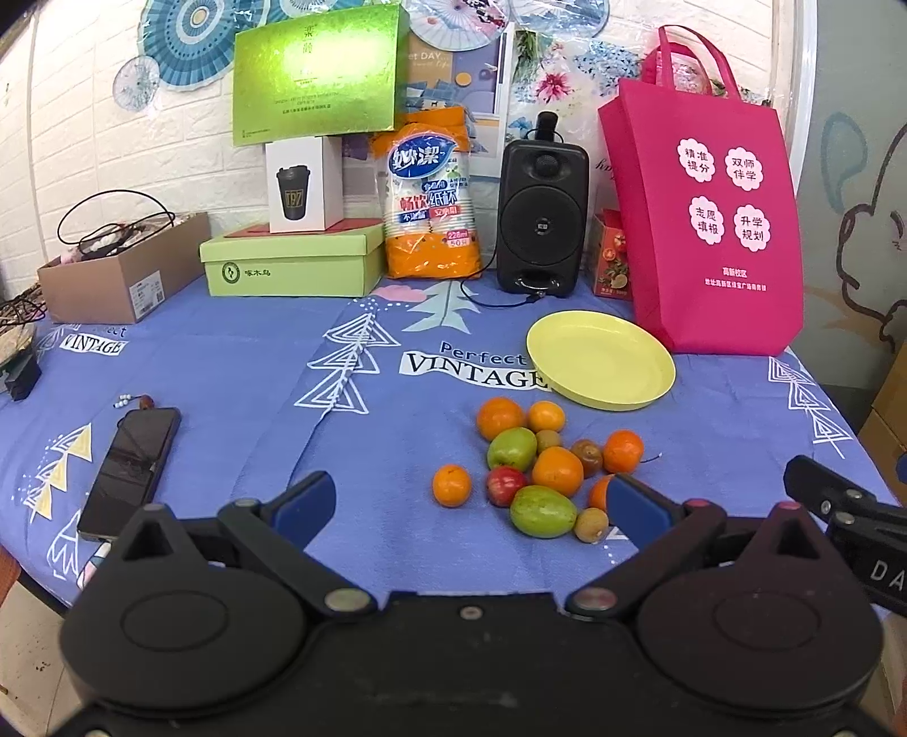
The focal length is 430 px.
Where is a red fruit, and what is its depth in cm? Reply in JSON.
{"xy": [505, 485], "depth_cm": 31.9}
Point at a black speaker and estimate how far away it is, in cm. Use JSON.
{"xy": [542, 219], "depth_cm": 56.6}
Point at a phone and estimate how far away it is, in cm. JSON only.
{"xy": [134, 468], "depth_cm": 29.7}
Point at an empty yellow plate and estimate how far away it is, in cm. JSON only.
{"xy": [601, 359], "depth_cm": 50.5}
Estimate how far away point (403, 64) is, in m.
0.514
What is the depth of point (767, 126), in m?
0.478
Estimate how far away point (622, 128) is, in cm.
51.8
